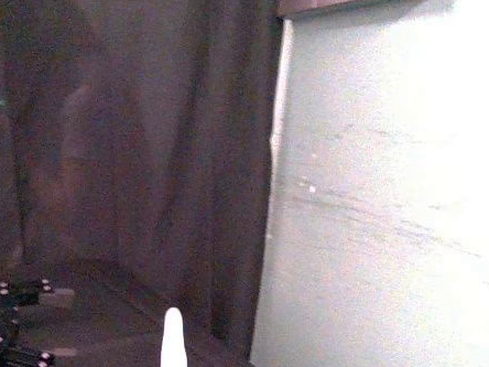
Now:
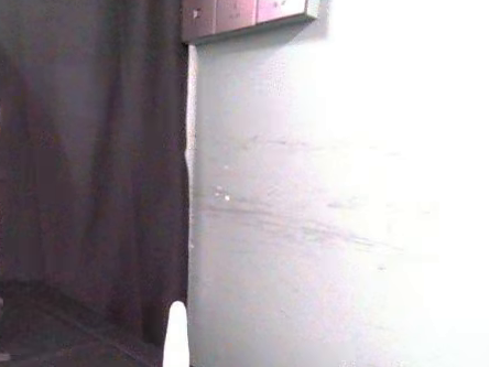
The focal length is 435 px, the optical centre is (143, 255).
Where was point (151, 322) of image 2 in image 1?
[220, 310]
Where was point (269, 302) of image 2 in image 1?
[349, 304]
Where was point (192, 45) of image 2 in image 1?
[288, 20]
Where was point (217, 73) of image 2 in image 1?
[314, 51]
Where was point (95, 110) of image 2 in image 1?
[178, 90]
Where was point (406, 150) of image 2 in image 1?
out of view
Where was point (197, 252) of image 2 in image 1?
[274, 244]
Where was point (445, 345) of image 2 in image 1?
out of view
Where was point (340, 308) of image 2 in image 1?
[432, 321]
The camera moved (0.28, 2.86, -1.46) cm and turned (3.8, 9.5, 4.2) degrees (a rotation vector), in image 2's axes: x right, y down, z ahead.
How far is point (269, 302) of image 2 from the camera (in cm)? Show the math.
Match in image 1: (349, 304)
Lens distortion: small
With the camera's turn undone = (349, 304) rotated by (-3.8, -9.5, -4.2) degrees = (272, 318)
Disparity in y = 318 - 302 = 16 px
Pixels from centre = 318 - 255 = 63 px
Depth = (focal length * move down - pixels from centre * move ahead) / disparity = (435 * 2.86 - 63 * (-1.46)) / 16 = (1244.1 - (-91.98)) / 16 = 1336.08 / 16 = 83.5 cm
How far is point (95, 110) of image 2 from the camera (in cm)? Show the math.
Match in image 1: (178, 90)
Lens distortion: small
With the camera's turn undone = (178, 90) rotated by (-3.8, -9.5, -4.2) degrees = (95, 122)
Disparity in y = 122 - 110 = 12 px
Pixels from centre = 122 - 255 = -133 px
Depth = (focal length * move down - pixels from centre * move ahead) / disparity = (435 * 2.86 - (-133) * (-1.46)) / 12 = (1244.1 - 194.18) / 12 = 1049.92 / 12 = 87.5 cm
